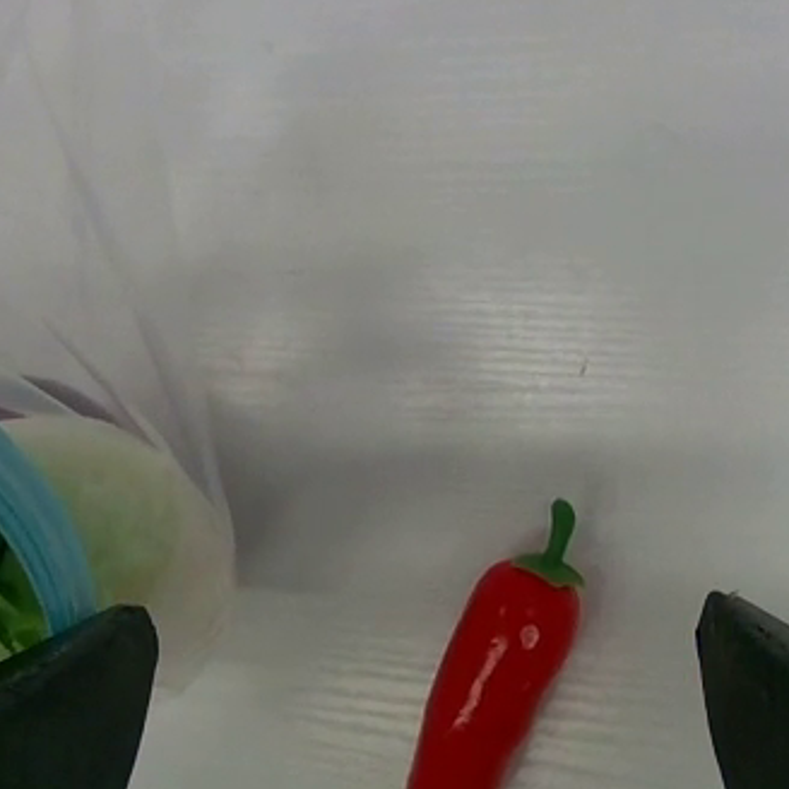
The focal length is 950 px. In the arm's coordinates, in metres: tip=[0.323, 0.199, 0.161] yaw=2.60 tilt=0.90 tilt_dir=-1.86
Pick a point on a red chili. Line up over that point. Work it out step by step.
Red chili: at (513, 638)
Where the gripper would land: (570, 567)
Error right in the picture ≈ -0.015 m
Error up in the picture ≈ -0.018 m
Picture right, in the arm's axes = (cos(yaw), sin(yaw)) = (cos(2.60), sin(2.60)) = (-0.857, 0.516)
Picture up, in the arm's axes = (-sin(yaw), cos(yaw)) = (-0.516, -0.857)
Move = error right * picture right + error up * picture up = -0.015 * (-0.857, 0.516) + (-0.018) * (-0.516, -0.857) = (0.022, 0.008) m
New position = tip + move = (0.323, 0.199) + (0.022, 0.008) = (0.345, 0.207) m
Distance to move = sqrt(0.022^2 + 0.008^2) = 0.023 m
Lined up before moving (within 0.02 m)? 0.023 >= 0.02, so no
